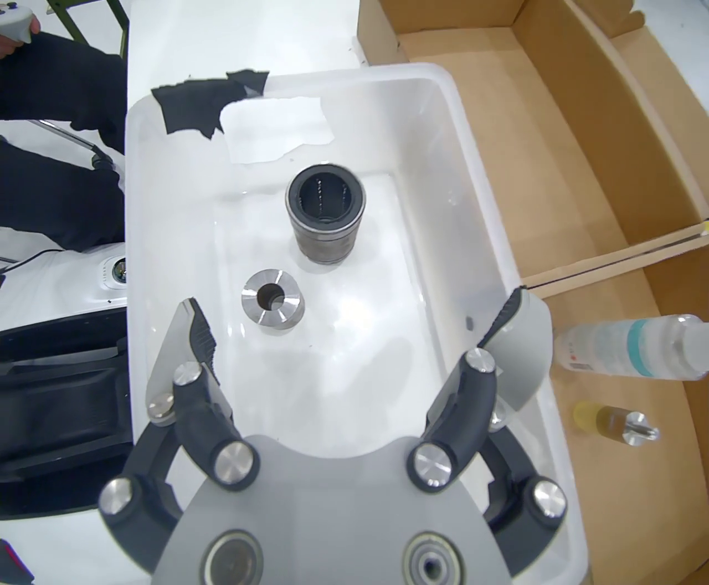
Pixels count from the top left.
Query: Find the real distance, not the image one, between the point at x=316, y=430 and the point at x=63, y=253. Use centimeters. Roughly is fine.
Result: 59
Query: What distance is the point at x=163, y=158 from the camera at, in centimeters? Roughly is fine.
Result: 17
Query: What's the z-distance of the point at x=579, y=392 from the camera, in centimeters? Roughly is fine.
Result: 21
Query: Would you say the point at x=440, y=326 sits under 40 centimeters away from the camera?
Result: yes
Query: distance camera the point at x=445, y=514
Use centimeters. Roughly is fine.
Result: 5
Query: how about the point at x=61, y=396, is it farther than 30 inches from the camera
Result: no
